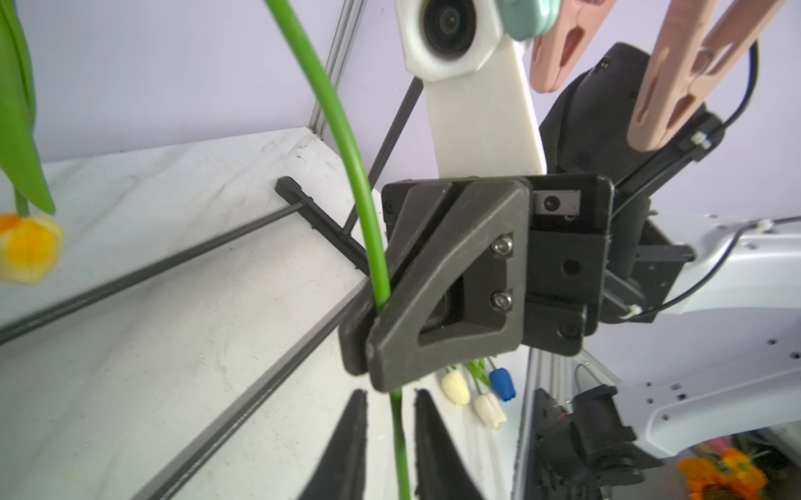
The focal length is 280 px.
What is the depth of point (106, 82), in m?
0.369
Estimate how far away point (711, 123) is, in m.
0.154
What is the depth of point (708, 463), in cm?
51.8
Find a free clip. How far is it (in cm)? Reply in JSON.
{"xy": [693, 73], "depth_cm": 11.5}
